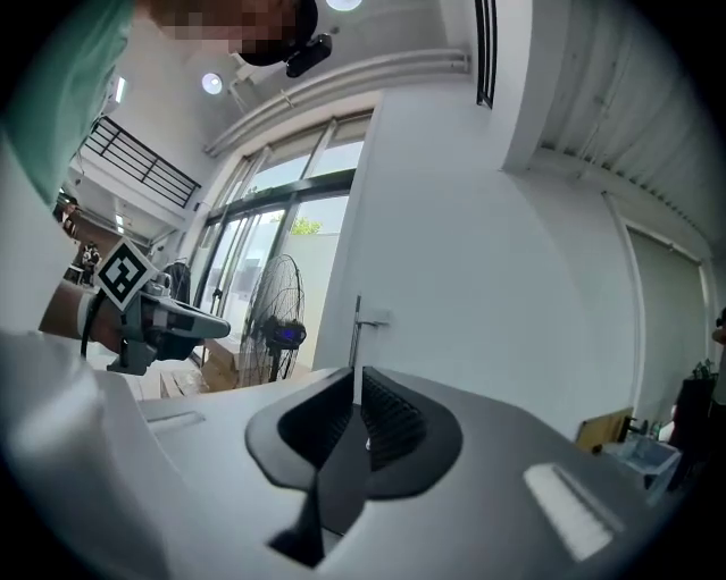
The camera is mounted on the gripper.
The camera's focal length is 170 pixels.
Prompt: Is the point at (376, 220) nearer the camera than the point at (220, 221), or is it the reverse?
Response: In the depth comparison of the point at (376, 220) and the point at (220, 221), the closer one is the point at (376, 220).

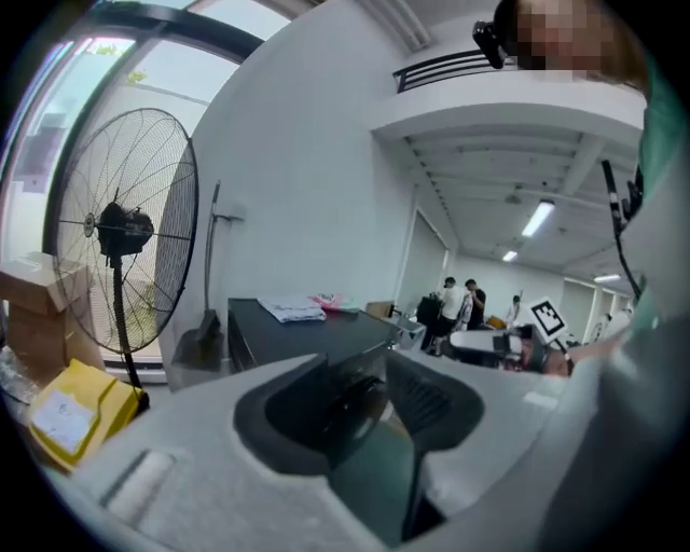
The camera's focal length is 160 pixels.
Prompt: Is the point at (336, 221) nearer the camera than the point at (416, 247), or is it the reverse?
Response: In the depth comparison of the point at (336, 221) and the point at (416, 247), the closer one is the point at (336, 221).

